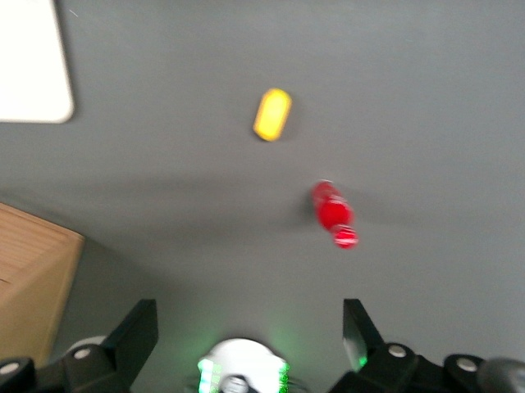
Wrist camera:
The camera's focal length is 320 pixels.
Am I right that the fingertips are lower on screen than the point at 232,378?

No

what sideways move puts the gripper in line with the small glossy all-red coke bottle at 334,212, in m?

Right by 0.107 meters

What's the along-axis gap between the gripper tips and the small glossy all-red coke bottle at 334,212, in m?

0.310 meters

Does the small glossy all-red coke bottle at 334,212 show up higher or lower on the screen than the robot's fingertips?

Higher

